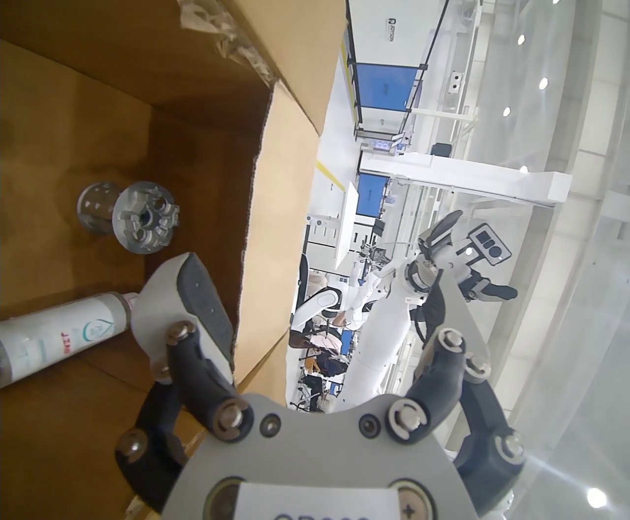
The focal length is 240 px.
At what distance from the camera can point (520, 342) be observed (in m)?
4.28

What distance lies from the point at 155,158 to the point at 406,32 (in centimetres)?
368.5

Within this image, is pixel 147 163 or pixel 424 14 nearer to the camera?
pixel 147 163

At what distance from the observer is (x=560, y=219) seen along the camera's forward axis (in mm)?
3732

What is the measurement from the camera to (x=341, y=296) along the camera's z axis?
201.3 centimetres

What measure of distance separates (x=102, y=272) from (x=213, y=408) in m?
0.22

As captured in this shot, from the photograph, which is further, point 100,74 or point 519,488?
point 519,488

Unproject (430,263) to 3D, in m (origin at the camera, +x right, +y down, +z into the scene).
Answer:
(0.163, 0.004, 0.348)

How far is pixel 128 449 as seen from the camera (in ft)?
0.20

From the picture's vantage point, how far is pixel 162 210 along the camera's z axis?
0.19 metres

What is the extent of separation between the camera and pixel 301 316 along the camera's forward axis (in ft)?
6.79

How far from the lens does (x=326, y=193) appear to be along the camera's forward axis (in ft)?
12.73

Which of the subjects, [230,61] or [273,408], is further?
[230,61]

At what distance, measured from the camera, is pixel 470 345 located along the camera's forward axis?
0.265 feet

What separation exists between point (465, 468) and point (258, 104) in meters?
0.23

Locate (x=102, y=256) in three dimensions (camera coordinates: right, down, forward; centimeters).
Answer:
(-19.7, -0.4, 20.2)

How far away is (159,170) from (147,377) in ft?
0.65
